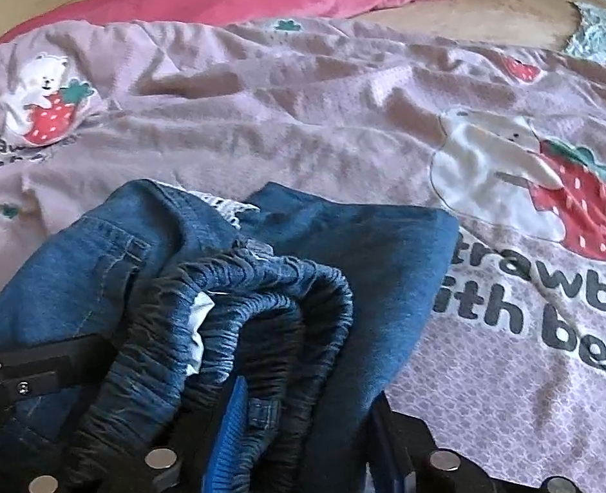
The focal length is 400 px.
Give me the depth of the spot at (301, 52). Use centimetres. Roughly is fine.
43
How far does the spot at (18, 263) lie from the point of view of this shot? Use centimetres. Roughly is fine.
27
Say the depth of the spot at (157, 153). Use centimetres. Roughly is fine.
31
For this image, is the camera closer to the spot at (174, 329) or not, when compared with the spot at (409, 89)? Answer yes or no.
yes
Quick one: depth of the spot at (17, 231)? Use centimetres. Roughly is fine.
31
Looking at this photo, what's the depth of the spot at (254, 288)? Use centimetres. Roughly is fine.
12
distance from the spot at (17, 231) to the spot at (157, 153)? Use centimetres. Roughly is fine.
16
